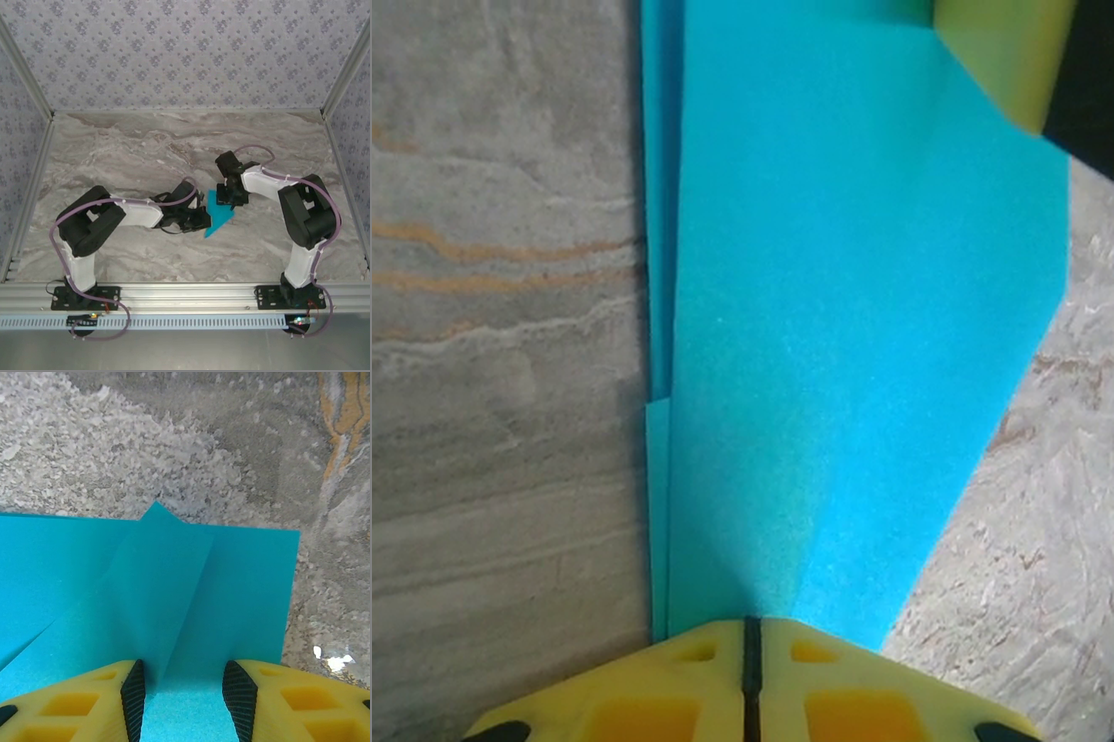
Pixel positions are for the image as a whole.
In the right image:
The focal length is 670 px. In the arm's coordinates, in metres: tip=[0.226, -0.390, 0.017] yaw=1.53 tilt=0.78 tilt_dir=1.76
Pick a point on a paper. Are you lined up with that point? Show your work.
Paper: pixel (852, 339)
Going straight down, the gripper lands at: (733, 645)
Gap right in the image: about 0.018 m
Gap up in the image: about 0.043 m
Image right, in the arm's axes = (cos(yaw), sin(yaw)) = (cos(1.53), sin(1.53)) = (0.041, 0.999)
Image up, in the arm's axes = (-sin(yaw), cos(yaw)) = (-0.999, 0.041)
Move = gap right * image right + gap up * image up = 0.018 * (0.041, 0.999) + 0.043 * (-0.999, 0.041) = (-0.042, 0.020) m
New position = tip + move = (0.226, -0.390) + (-0.042, 0.020) = (0.184, -0.370) m
Distance to move = sqrt((-0.042)^2 + 0.020^2) = 0.047 m
Lined up (within 0.02 m)? 0.047 >= 0.02, so no
